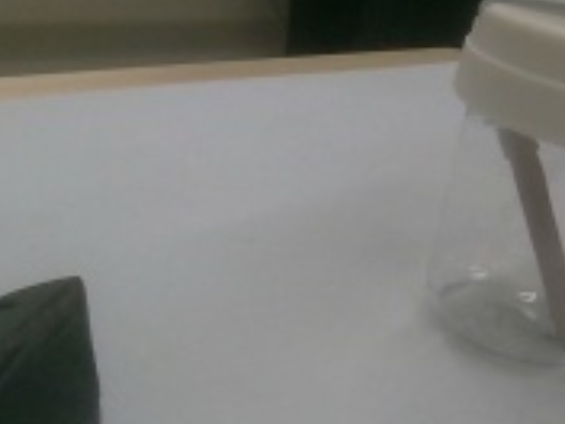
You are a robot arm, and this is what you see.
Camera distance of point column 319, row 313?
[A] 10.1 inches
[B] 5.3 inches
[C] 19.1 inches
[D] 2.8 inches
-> [A]
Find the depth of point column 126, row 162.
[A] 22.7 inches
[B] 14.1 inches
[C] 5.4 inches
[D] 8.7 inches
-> [B]
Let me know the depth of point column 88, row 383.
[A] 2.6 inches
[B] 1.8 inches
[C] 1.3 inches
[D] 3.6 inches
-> [D]
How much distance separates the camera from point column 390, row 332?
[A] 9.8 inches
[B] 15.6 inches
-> [A]
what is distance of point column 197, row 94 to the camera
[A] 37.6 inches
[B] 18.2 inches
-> [B]
